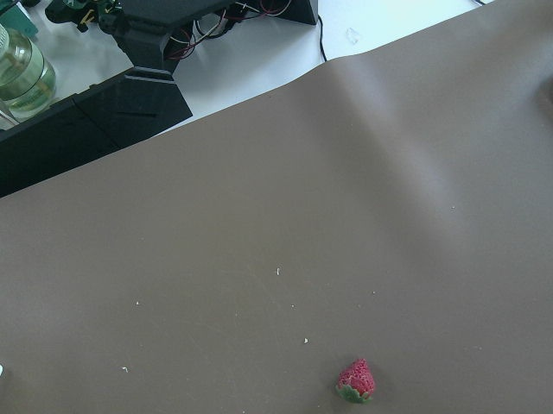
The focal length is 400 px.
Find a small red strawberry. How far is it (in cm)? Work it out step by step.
Pixel: (357, 381)
Edge pixels: (337, 392), (372, 375)
Size in the image = √((372 - 337)² + (392 - 375)²) = 39 px
Physical size ≈ 3.4 cm
Distance from the camera = focal length · physical size / size in the image = 400 · 3.4 / 39 = 34.9 cm
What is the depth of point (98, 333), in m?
0.401
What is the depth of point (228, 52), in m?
0.618
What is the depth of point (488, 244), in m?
0.396
